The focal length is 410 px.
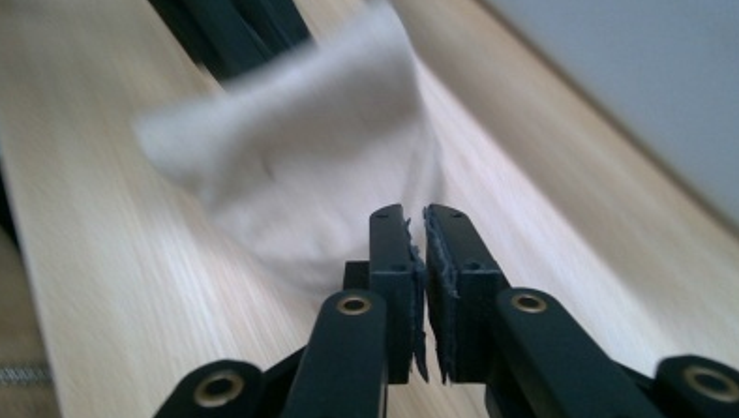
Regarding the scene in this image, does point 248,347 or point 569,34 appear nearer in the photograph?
point 248,347

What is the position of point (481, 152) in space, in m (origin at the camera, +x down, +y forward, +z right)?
(-0.023, 0.162, 0.045)

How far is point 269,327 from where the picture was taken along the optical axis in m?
0.136

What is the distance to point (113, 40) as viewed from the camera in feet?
0.653

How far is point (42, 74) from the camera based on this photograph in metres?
0.191

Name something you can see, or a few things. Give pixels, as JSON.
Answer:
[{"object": "blurred sock", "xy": [301, 180]}]

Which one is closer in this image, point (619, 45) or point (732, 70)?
point (732, 70)

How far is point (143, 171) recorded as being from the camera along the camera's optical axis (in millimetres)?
165

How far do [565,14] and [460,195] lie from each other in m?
0.081

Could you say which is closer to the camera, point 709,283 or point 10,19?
point 709,283

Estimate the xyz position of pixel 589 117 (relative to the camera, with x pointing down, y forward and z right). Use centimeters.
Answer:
(-3.8, 16.7, 9.2)

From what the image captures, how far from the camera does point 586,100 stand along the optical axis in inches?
6.63

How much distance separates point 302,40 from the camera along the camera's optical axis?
0.117 meters

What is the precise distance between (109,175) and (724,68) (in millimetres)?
214

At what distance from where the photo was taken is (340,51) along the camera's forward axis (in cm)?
10.2

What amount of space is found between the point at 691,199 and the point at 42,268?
9.45 inches

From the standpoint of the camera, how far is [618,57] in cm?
14.3

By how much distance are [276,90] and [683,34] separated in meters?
0.120
